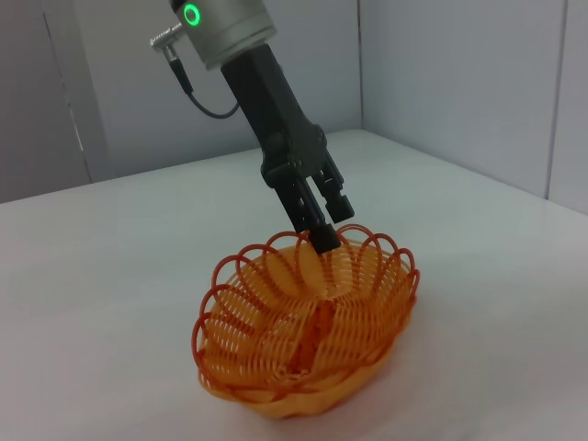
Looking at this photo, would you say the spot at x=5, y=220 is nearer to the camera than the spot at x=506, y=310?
no
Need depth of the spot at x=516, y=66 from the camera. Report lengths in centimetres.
57 centimeters
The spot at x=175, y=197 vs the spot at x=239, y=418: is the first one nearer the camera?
no
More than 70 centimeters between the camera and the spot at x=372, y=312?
no
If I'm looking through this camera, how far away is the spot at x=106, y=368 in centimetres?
39 centimeters
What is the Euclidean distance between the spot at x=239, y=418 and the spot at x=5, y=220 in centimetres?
49 centimeters
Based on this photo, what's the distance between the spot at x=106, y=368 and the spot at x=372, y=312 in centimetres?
19 centimeters
